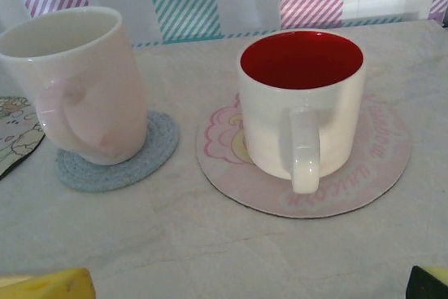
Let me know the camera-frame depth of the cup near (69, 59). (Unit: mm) 185
